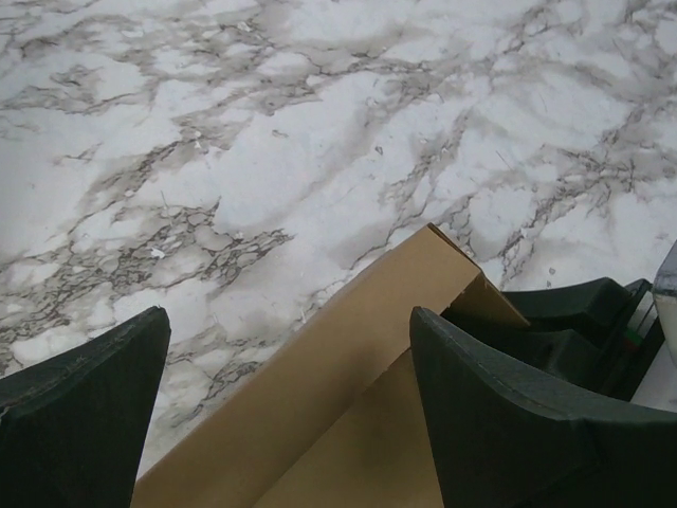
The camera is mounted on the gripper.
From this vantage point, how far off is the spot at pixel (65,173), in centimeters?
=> approximately 29.4 cm
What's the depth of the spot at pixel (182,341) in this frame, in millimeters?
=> approximately 280 mm
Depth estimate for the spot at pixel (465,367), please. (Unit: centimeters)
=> approximately 9.9 cm
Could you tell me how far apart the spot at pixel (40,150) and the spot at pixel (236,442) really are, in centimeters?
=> approximately 25.5 cm
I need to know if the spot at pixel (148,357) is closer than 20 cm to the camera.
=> yes
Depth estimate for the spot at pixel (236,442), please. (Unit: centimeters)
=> approximately 15.4 cm
